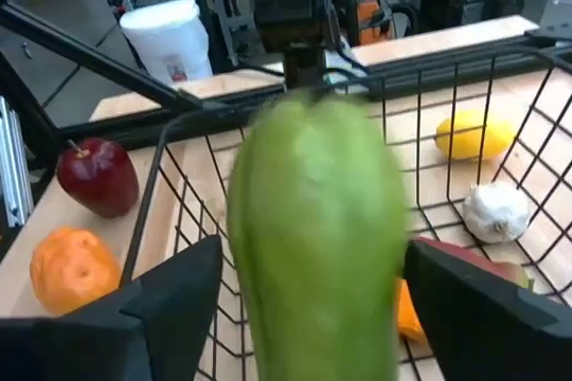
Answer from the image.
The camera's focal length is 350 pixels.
Q1. Should the photographer's focus distance for the green pepper at (315,221) be set farther or nearer compared with that for the garlic bulb at (496,212)?
A1. Nearer

Q2. For an observer way out past the green pepper at (315,221) and the garlic bulb at (496,212), facing the camera, which would be the background object, the green pepper at (315,221) or the garlic bulb at (496,212)?
A2. The green pepper

Q3. If this photo were rotated a full 360 degrees, would the garlic bulb at (496,212) end up to the right or left of the green pepper at (315,221)?
A3. Right

